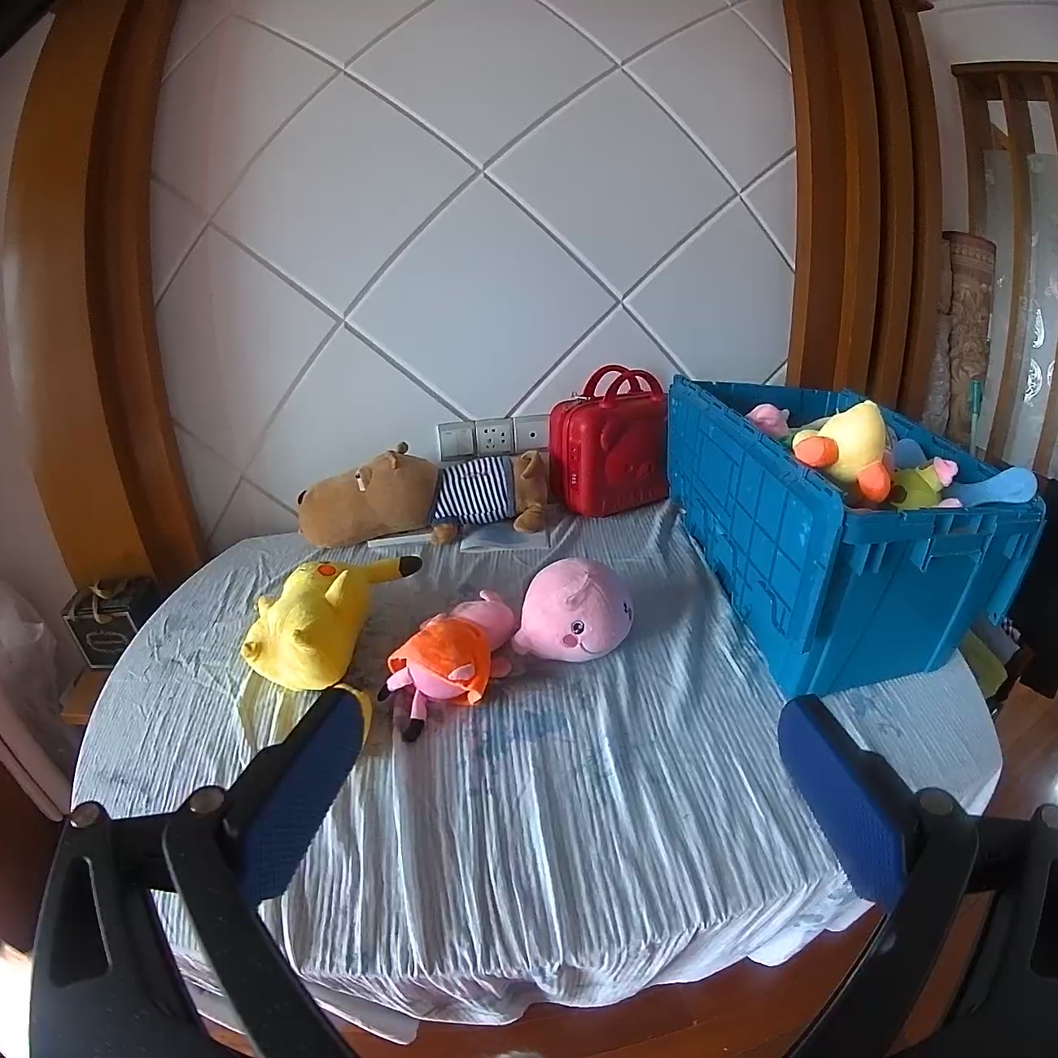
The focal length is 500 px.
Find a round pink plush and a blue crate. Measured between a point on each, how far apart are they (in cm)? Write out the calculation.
Round pink plush: pixel (575, 611), depth ≈ 62.7 cm
Blue crate: pixel (811, 554), depth ≈ 46.5 cm
Offset in the image plane ≈ 24.8 cm
Depth offset = 62.7 - 46.5 = 16.2 cm
Total distance = √(offset in the image plane² + depth offset²) = √(24.8² + 16.2²) = 29.6 cm
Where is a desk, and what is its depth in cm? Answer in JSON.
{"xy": [567, 815], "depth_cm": 47.4}
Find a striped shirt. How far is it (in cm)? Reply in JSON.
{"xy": [474, 491], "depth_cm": 93.8}
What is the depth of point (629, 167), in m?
0.852
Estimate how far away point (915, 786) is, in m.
0.451
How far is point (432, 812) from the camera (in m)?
0.471
